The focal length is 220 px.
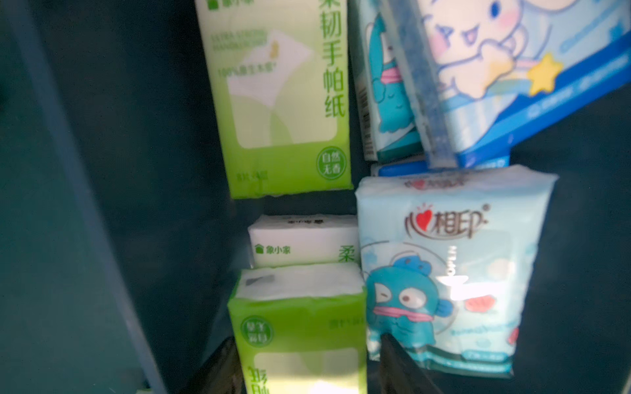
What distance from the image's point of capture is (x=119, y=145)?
67 mm

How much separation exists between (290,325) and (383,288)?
3.6cm

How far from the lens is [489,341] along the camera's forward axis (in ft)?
0.26

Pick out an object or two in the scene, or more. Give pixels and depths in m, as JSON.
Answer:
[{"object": "green-and-white packet", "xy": [300, 324], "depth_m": 0.080}, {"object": "light blue cartoon packet", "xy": [444, 266], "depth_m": 0.073}]

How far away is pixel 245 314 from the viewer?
8.0 cm

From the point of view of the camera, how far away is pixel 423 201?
0.07 metres

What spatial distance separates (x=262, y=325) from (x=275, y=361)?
16mm

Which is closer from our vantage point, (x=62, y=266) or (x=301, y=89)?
(x=301, y=89)

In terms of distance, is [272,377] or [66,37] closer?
[66,37]

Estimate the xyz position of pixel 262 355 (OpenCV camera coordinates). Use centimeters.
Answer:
(-1.9, 5.2, 8.4)

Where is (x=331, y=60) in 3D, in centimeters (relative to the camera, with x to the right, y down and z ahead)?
(0.7, -4.9, 7.7)

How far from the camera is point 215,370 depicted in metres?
0.07

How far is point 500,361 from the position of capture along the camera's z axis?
0.08m

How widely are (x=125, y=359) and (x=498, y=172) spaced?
241 mm

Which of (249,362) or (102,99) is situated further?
(249,362)

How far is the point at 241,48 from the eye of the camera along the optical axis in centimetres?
7.7

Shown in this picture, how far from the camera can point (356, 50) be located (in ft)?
0.28

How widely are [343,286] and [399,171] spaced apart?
1.79 inches
